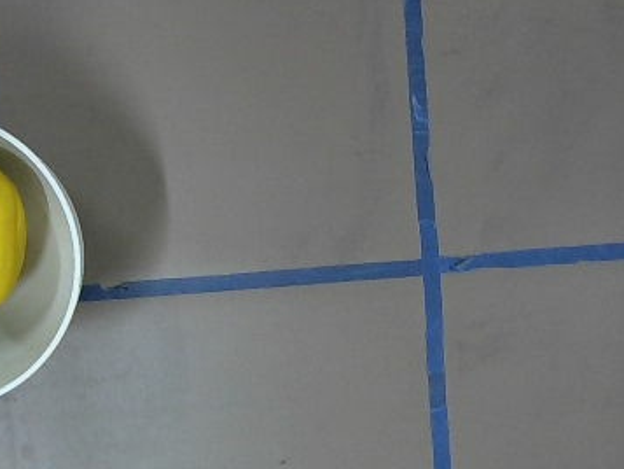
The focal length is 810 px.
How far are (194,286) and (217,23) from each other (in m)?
0.149

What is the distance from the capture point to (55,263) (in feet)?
1.504

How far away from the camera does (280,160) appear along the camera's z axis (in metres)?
0.460

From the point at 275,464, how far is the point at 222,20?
0.257 meters

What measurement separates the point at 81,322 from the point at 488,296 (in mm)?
236

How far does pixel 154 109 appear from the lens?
0.456m

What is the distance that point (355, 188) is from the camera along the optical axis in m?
0.463

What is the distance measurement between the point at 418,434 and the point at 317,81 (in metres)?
0.212

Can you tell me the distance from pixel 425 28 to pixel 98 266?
0.229 m

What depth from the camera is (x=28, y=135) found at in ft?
1.498

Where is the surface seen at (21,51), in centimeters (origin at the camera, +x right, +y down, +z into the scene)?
(-16.3, -10.3, 45.1)

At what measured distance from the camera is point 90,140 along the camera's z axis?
45.7 centimetres

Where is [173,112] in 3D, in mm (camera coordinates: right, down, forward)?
(-78, -69, 456)

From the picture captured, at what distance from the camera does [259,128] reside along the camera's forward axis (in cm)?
45.8

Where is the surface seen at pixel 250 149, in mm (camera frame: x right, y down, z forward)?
(-35, -48, 459)

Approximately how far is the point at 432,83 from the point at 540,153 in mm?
73

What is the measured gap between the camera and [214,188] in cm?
46.1

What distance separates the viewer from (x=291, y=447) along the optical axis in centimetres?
47.7
